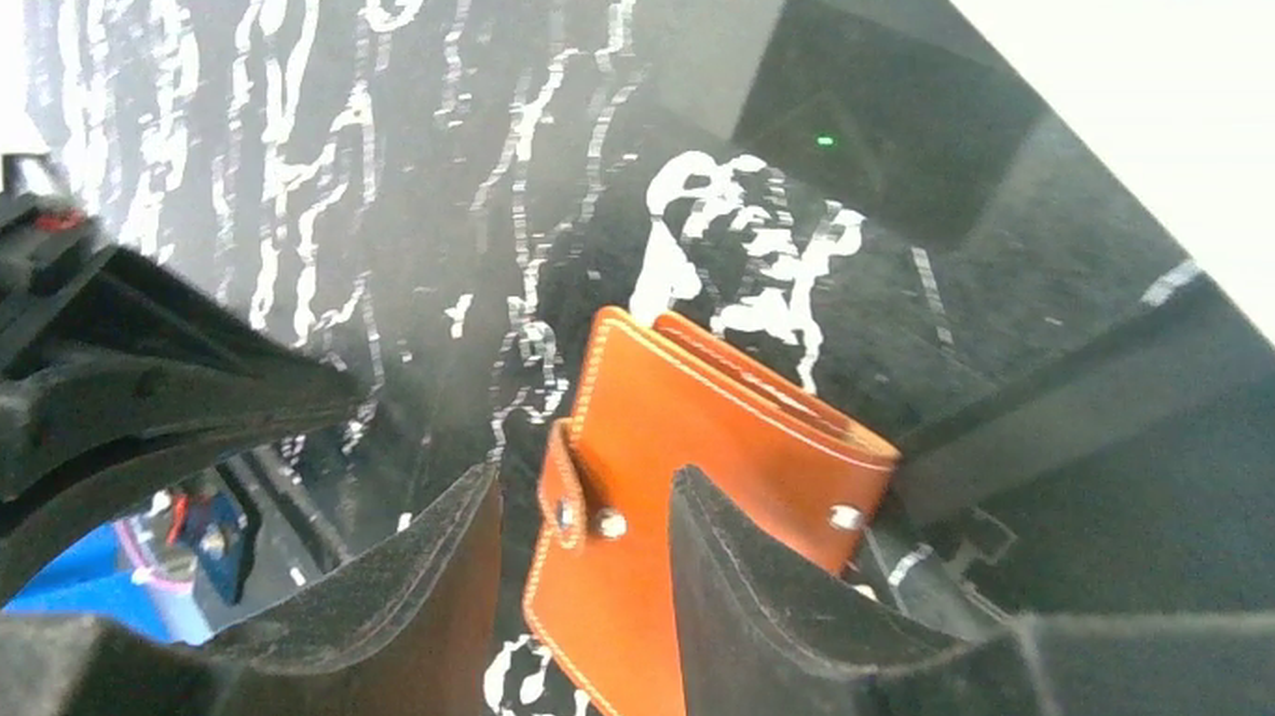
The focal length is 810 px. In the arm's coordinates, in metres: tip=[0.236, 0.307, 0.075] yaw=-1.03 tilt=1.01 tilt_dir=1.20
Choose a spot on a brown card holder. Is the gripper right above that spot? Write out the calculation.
Brown card holder: at (681, 403)
Spot straight below the gripper: (728, 441)
Error right in the image: about -0.013 m
Error up in the image: about 0.008 m
Image right, in the arm's axes = (cos(yaw), sin(yaw)) = (cos(-1.03), sin(-1.03)) = (0.515, -0.857)
Image up, in the arm's axes = (-sin(yaw), cos(yaw)) = (0.857, 0.515)
Move = error right * image right + error up * image up = -0.013 * (0.515, -0.857) + 0.008 * (0.857, 0.515) = (0.000, 0.015) m
New position = tip + move = (0.236, 0.307) + (0.000, 0.015) = (0.236, 0.322) m
Distance to move = sqrt(0.000^2 + 0.015^2) = 0.015 m
Lined up (within 0.02 m)? 0.015 < 0.02, so yes
